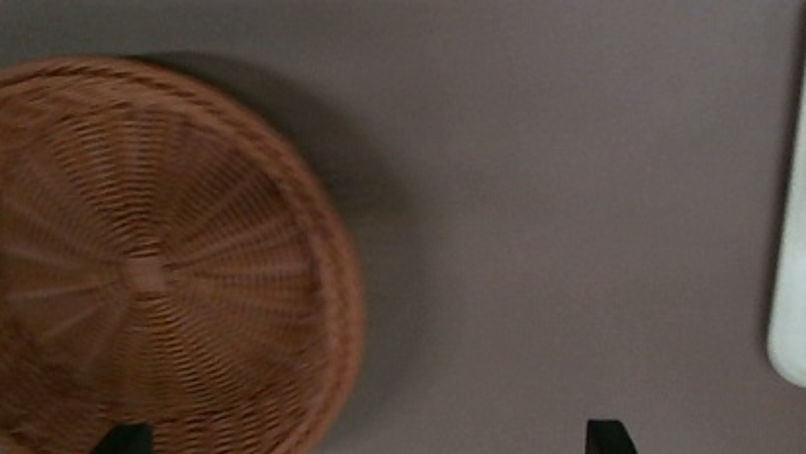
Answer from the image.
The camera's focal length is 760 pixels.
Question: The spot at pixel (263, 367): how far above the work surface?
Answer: ~0.7 in

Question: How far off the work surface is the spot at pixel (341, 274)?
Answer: ~2.4 in

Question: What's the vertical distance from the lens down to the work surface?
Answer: ~17.5 in

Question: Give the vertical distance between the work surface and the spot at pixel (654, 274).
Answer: ~0.0 in

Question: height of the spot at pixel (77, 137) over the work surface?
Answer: ~0.6 in

